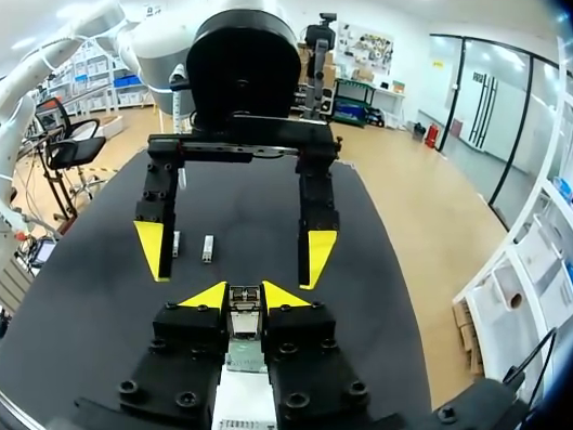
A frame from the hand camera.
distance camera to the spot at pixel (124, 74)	269 cm
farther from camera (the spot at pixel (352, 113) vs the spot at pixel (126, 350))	The spot at pixel (352, 113)
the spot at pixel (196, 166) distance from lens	56 cm
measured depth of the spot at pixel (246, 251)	38 cm
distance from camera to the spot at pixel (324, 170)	16 cm
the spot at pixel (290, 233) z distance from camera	43 cm
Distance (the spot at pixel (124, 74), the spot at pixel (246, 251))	440 cm
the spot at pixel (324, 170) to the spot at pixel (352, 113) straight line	381 cm
